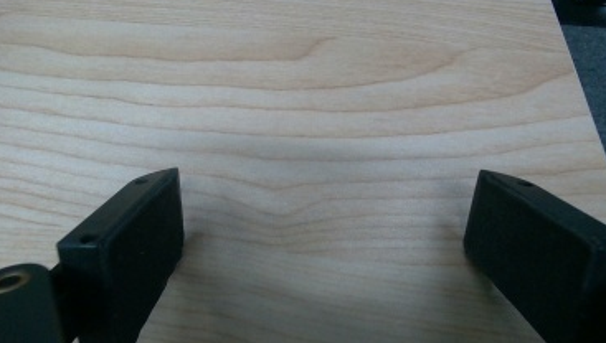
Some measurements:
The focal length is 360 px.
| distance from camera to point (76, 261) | 5.8 cm |
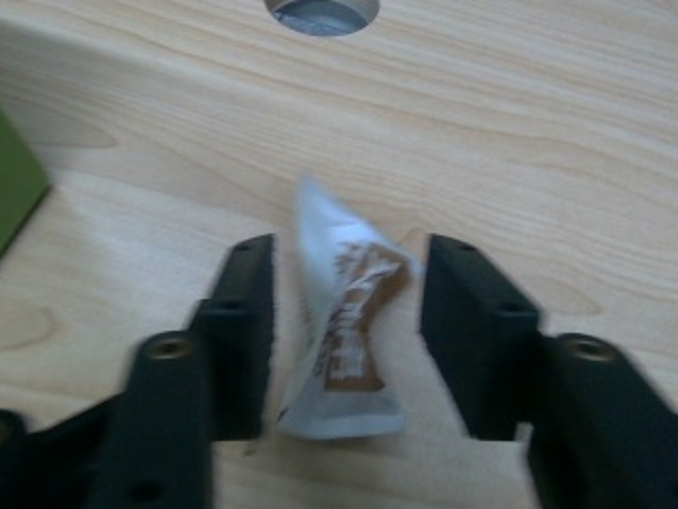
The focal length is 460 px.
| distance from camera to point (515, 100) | 18.2 cm |
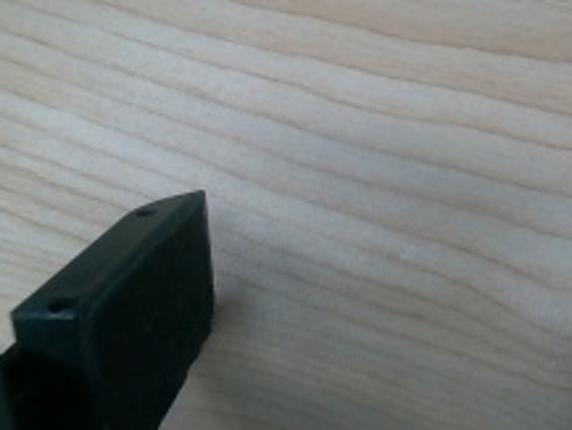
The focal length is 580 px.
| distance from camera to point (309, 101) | 12.6 cm |
